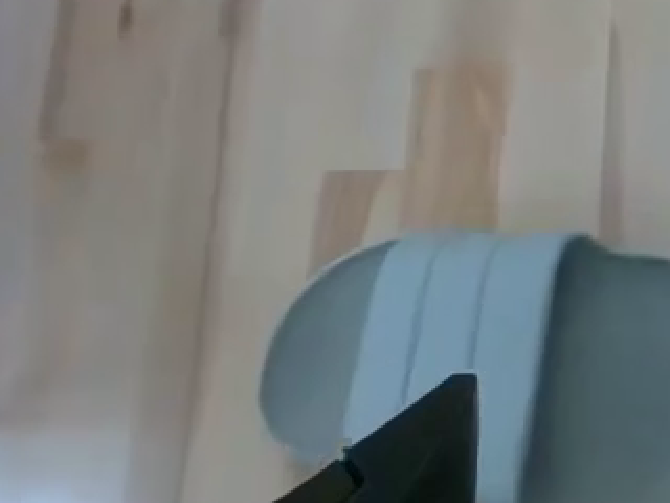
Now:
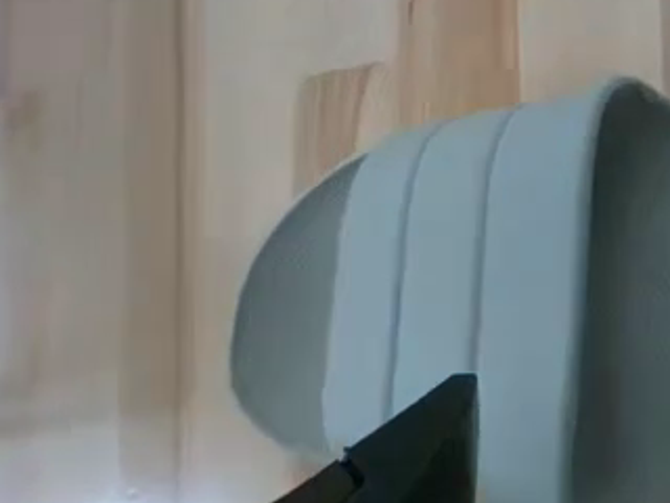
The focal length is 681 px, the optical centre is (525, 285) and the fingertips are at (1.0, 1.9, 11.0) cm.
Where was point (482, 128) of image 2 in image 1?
[482, 246]
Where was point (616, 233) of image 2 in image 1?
[564, 330]
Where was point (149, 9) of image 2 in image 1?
[199, 91]
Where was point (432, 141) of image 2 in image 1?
[445, 247]
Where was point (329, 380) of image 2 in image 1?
[352, 409]
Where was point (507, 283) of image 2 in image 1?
[492, 357]
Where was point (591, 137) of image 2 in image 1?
[554, 266]
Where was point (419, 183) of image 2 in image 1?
[435, 277]
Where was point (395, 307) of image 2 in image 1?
[410, 363]
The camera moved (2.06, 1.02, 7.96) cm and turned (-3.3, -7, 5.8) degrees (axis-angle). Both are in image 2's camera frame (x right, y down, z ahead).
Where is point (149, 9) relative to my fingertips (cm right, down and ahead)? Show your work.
Same point in image 1: (199, 91)
Lens distortion: small
With the camera's turn undone = (199, 91) rotated by (3.3, 7, -5.8) degrees = (273, 88)
Shift in x = 273 − 149 = 124 px
Pixels from centre = 273 − 525 = -252 px
Depth = (focal length × move right − pixels from centre × move ahead) ÷ shift = (681 × 2.06 − (-252) × 7.96) ÷ 124 = (1402.86 − (-2005.92)) ÷ 124 = 3408.78 ÷ 124 = 27.5 cm
Right of the camera ≈ -15.4 cm
Down from the camera ≈ -11.3 cm
Offset = (right, down, depth) − fingertips = (-15.4, -11.3, 27.5) − (1.0, 1.9, 11.0) = (-16.4, -13.2, 16.5) cm
Is that point where the fingertips would close? no
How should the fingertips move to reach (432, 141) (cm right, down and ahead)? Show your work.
Same point in image 1: (445, 247)
Lens distortion: small
With the camera's turn undone = (445, 247) rotated by (3.3, 7, -5.8) degrees = (523, 212)
Shift in x = 523 − 432 = 91 px
Pixels from centre = 523 − 525 = -2 px
Depth = (focal length × move right − pixels from centre × move ahead) ÷ shift = (681 × 2.06 − (-2) × 7.96) ÷ 91 = (1402.86 − (-15.92)) ÷ 91 = 1418.78 ÷ 91 = 15.6 cm
Right of the camera = (x − centre x) × depth ÷ focal length = (432 − 525) × 15.6 ÷ 681 = -2.1 cm
Down from the camera = (y − centre y) × depth ÷ focal length = (141 − 285) × 15.6 ÷ 681 = -3.3 cm
Offset = (right, down, depth) − fingertips = (-2.1, -3.3, 15.6) − (1.0, 1.9, 11.0) = (-3.1, -5.2, 4.6) cm
Is that point where the fingertips would close? no
